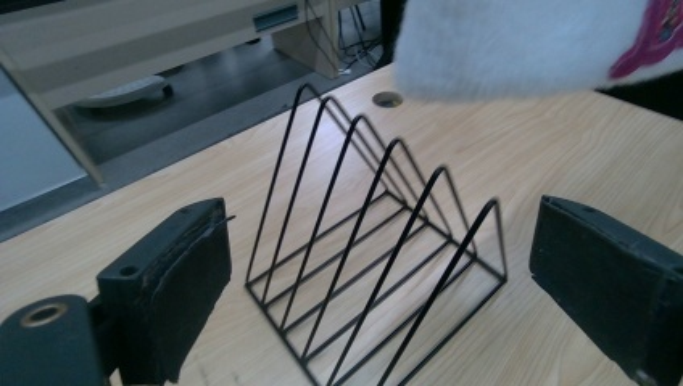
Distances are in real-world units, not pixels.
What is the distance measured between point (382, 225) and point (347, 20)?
2.17m

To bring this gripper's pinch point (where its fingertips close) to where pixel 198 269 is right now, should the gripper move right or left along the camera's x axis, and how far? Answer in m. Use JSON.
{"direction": "left", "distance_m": 0.042}

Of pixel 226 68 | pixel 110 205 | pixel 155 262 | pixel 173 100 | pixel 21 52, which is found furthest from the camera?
pixel 226 68

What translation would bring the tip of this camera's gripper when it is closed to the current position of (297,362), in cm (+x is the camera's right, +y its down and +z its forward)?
(-4.6, 13.3, 17.4)

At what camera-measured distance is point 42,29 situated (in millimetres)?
1010

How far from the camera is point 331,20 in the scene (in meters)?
1.59

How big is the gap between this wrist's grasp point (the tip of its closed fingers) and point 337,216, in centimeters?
28.0

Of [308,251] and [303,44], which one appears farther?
[303,44]

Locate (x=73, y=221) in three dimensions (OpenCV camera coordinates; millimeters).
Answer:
(-316, 33, 408)

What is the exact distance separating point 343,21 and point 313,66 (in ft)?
1.81

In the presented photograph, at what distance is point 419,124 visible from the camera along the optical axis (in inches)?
19.90

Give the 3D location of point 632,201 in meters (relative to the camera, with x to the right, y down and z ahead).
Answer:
(0.324, 0.009, 0.386)

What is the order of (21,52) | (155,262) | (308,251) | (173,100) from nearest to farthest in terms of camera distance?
(155,262) → (308,251) → (21,52) → (173,100)

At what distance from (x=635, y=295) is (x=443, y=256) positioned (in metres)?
0.29

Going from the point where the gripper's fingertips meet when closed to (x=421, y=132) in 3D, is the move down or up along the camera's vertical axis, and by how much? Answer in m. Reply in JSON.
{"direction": "up", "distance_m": 0.093}

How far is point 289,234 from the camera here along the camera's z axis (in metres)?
0.38

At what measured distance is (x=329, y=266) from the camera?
34.8 cm

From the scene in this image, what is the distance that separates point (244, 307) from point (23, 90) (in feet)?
3.92

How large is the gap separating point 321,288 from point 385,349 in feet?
0.26

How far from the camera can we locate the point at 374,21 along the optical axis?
2174mm

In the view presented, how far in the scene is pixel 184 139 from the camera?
150.8cm

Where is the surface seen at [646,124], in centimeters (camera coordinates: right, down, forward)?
(42.0, -9.5, 47.8)

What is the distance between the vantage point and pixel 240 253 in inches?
14.33

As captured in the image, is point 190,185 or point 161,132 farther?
point 161,132

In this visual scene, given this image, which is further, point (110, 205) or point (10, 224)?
point (10, 224)

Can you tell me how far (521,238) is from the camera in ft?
1.18

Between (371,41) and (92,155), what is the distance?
4.938 ft
